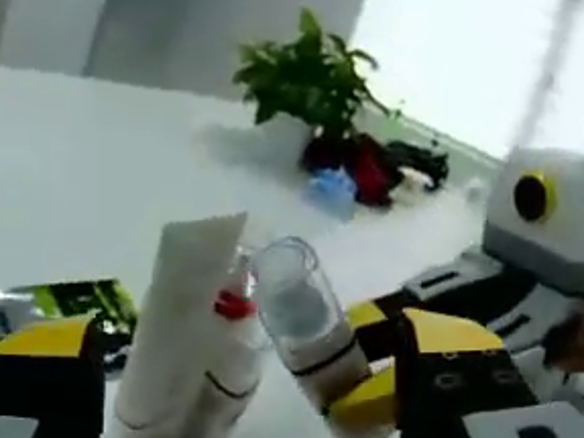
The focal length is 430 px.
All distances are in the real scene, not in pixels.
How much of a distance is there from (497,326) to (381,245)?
654 mm

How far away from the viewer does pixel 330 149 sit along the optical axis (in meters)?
1.10

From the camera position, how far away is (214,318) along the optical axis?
0.824 ft

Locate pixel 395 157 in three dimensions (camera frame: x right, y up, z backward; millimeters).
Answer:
(357, 198, -1439)

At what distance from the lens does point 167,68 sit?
2.82 m

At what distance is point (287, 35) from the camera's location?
2.42 metres

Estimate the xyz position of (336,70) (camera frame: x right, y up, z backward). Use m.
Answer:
(0.113, 0.350, -0.987)

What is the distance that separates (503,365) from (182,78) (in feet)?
9.79

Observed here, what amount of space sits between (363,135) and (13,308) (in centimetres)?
94.3

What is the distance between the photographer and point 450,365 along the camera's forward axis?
0.09m

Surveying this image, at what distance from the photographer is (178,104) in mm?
1230

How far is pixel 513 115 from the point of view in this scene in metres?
2.00

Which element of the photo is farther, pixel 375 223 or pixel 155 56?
pixel 155 56

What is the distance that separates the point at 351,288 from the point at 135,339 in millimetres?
438

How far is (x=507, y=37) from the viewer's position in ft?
6.31

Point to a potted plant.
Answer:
(312,82)

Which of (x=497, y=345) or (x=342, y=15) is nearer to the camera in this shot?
(x=497, y=345)

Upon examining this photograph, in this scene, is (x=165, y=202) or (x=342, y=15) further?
(x=342, y=15)
